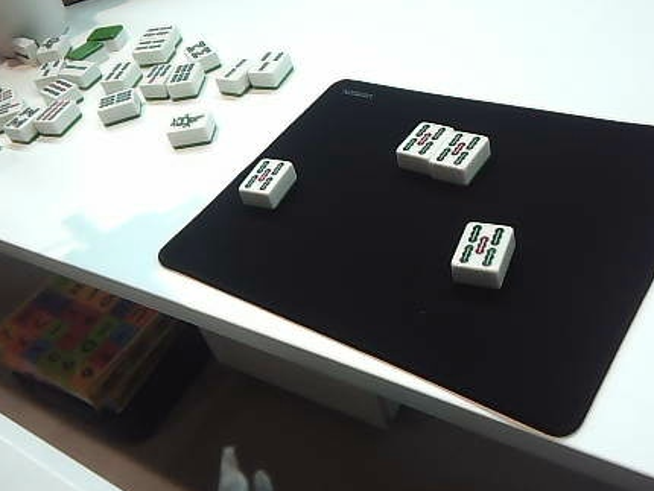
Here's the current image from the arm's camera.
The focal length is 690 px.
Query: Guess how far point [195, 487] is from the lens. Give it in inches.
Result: 52.0 inches
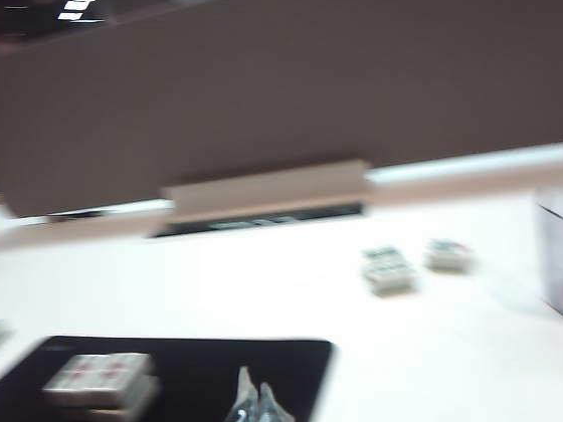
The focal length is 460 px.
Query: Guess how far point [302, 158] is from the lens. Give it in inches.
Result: 31.1 inches
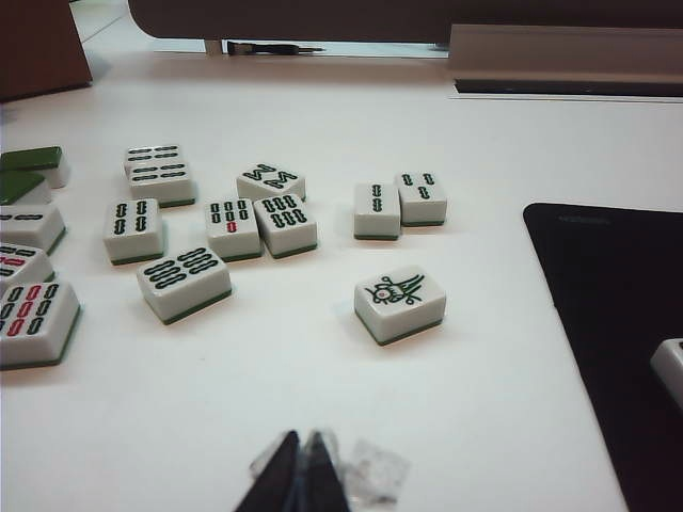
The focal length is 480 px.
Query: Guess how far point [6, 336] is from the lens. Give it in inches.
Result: 9.3 inches
